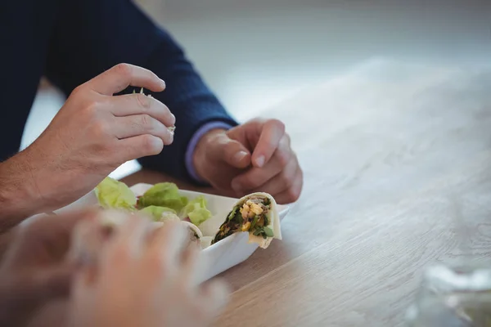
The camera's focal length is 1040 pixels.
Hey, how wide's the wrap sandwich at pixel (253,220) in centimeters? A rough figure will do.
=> around 5 centimeters
